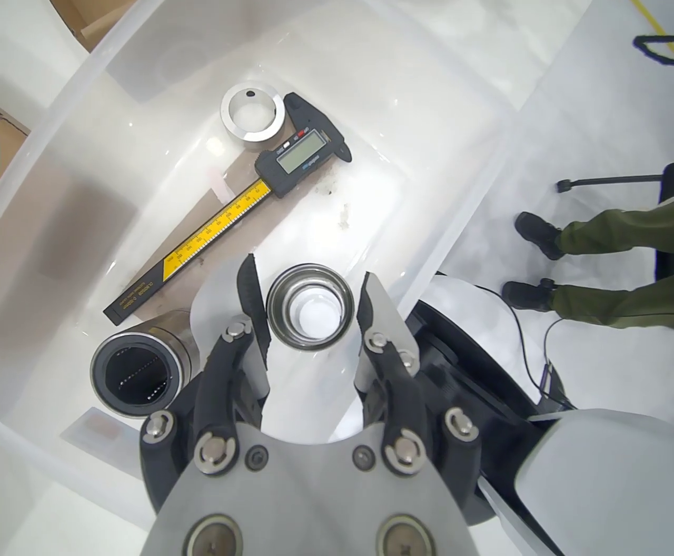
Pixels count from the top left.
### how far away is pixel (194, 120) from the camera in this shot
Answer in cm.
20.2 cm

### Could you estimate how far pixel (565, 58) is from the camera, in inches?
43.4 in

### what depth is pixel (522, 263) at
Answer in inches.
41.8 in

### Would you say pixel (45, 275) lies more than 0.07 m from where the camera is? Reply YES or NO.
YES

